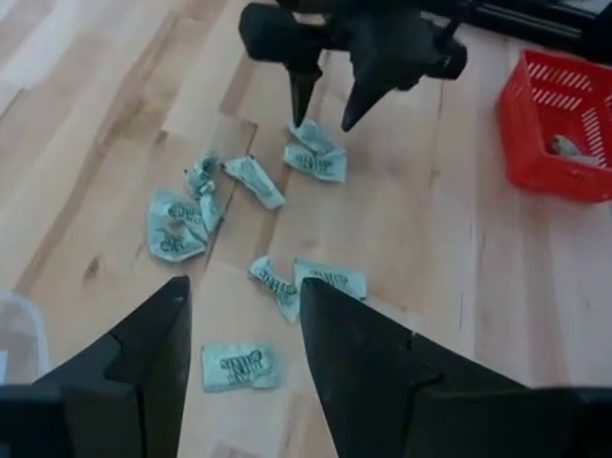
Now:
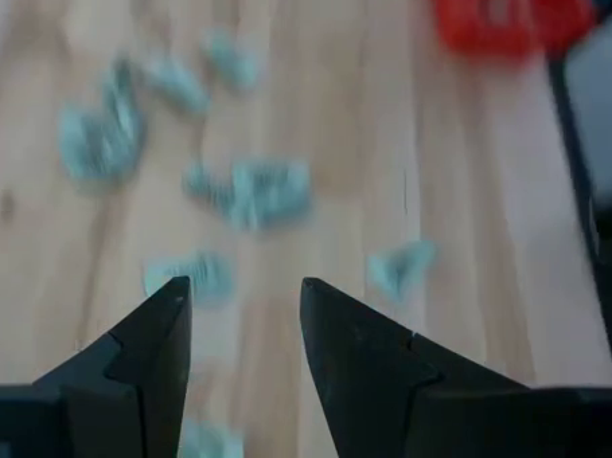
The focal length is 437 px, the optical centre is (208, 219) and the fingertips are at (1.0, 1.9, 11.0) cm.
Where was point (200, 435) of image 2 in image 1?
out of view
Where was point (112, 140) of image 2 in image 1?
[192, 225]
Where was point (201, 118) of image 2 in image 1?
[272, 217]
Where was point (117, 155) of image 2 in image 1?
[195, 239]
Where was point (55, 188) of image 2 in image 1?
[137, 260]
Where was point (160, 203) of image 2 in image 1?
[227, 286]
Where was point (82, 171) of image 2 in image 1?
[162, 248]
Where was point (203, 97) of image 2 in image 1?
[277, 199]
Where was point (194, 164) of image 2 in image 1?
[261, 255]
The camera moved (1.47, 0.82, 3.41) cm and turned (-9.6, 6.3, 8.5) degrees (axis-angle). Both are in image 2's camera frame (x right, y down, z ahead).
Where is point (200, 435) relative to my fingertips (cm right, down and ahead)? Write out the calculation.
In image 1: out of view, so can't triangulate
Estimated depth ≈ 26.0 cm
Right of the camera ≈ -0.4 cm
Down from the camera ≈ 13.0 cm
Offset = (right, down, depth) − fingertips = (-0.4, 13.0, 26.0) − (1.0, 1.9, 11.0) = (-1.4, 11.1, 15.0) cm
Would the fingertips close on that exact spot? no
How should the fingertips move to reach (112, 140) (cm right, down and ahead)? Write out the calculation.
In image 1: (192, 225)
Lens distortion: small
Corrected for the turn = (192, 225) rotated by (9.6, -6.3, -8.5) degrees = (139, 157)
Disparity in x = 139 − 112 = 27 px
Pixels from centre = 139 − 208 = -69 px
Depth = (focal length × move right − pixels from centre × move ahead) / disparity = (437 × 1.47 − (-69) × 3.41) / 27 = (642.39 − (-235.29)) / 27 = 877.68 / 27 = 32.5 cm
Right of the camera = (x − centre x) × depth / focal length = (112 − 208) × 32.5 / 437 = -7.1 cm
Down from the camera = (y − centre y) × depth / focal length = (140 − 219) × 32.5 / 437 = -5.9 cm
Offset = (right, down, depth) − fingertips = (-7.1, -5.9, 32.5) − (1.0, 1.9, 11.0) = (-8.1, -7.8, 21.5) cm
Would the fingertips close on that exact spot? no
